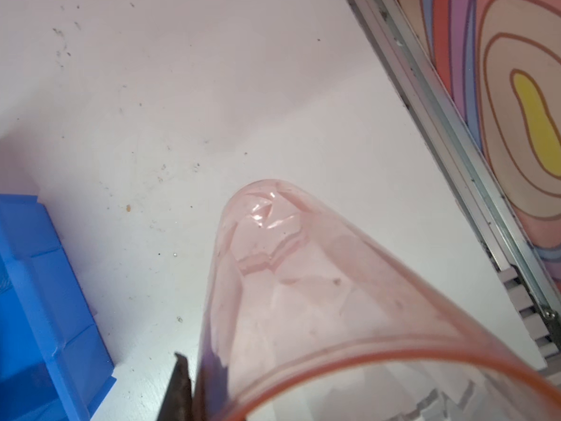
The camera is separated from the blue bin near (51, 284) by 29 centimeters.
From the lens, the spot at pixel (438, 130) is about 39 centimeters away.
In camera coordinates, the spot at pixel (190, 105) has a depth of 35 centimeters.
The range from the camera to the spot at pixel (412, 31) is 41 centimeters.
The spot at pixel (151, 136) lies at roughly 35 centimeters from the camera.
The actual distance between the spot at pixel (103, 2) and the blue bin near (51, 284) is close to 32 centimeters.
